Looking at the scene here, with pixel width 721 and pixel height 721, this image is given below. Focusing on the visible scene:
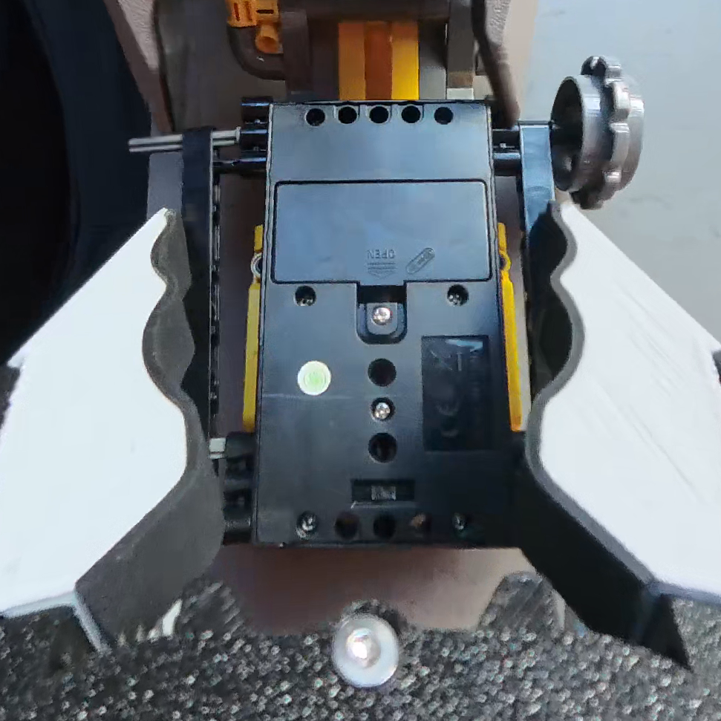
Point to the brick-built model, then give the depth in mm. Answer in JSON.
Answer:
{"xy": [375, 326], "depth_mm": 137}

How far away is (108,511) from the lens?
7.1cm

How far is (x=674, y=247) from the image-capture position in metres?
0.174

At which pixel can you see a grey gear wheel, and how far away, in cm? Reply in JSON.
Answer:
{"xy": [595, 133], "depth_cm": 13.7}

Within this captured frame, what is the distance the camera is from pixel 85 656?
6.6 cm

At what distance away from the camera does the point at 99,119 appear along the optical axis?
0.306 m

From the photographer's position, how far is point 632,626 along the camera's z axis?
6.9 centimetres

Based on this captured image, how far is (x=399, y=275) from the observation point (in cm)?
13.7

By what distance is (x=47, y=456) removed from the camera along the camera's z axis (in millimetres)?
77
